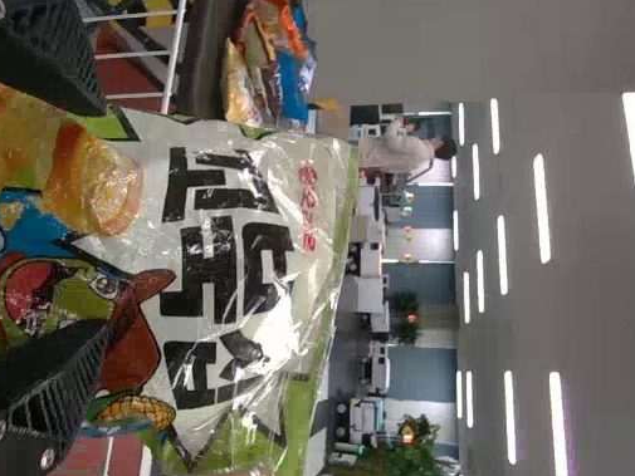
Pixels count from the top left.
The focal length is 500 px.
Operator: From the camera, how far is the point at (269, 150)?
A) 12.2 cm B) 21.3 cm
Robot: B) 21.3 cm
Operator: The point at (69, 180) or the point at (245, 65): which one is nearer the camera?
A) the point at (245, 65) B) the point at (69, 180)
Robot: B) the point at (69, 180)
Operator: What's the camera's distance to the point at (67, 103)?
A) 14.1 cm B) 8.1 cm
Robot: A) 14.1 cm
Operator: Does the point at (343, 10) lie farther from the camera than the point at (263, 461)?
A) No B) Yes
Robot: B) Yes
